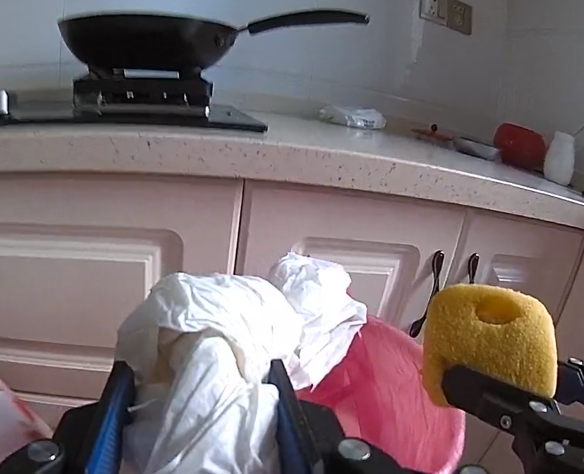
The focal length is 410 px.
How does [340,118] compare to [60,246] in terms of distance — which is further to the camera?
[340,118]

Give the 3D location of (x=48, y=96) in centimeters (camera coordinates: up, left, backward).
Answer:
(34.4, 54.6, -80.5)

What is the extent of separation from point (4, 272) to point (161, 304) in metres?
0.411

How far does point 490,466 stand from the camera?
0.746 m

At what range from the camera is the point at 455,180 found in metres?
0.454

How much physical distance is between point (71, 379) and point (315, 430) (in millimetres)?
509

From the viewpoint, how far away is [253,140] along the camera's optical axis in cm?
39.3

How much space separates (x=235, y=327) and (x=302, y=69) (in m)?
0.936

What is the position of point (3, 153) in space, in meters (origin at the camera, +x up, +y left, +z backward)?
(0.090, 0.276, -0.329)

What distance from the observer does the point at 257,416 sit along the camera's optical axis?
0.311ft

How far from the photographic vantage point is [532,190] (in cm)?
49.0

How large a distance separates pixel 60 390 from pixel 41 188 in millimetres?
292

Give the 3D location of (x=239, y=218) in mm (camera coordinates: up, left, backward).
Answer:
(20, 56, -447)

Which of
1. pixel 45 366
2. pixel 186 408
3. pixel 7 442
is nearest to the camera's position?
pixel 186 408

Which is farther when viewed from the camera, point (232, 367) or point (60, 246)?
point (60, 246)

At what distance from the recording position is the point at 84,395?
19.13 inches

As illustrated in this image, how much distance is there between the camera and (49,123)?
383 millimetres

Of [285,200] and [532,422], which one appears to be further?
[285,200]

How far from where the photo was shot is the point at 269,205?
0.443m

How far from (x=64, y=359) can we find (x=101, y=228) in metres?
0.198

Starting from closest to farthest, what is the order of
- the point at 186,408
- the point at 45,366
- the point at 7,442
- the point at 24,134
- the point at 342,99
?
the point at 186,408 < the point at 7,442 < the point at 24,134 < the point at 45,366 < the point at 342,99

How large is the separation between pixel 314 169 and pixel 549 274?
46.5 cm

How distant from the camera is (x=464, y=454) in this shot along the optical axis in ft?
2.416
